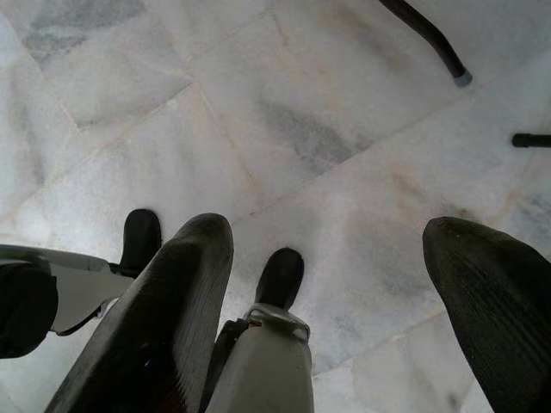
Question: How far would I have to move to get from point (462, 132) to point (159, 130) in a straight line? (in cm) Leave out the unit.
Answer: 55.7

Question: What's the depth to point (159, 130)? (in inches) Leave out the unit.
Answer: 26.1

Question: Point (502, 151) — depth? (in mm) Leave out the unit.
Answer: 611

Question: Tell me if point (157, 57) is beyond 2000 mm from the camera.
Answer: no

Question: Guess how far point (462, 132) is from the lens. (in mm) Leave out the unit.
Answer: 614

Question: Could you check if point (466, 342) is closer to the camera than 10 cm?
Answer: yes

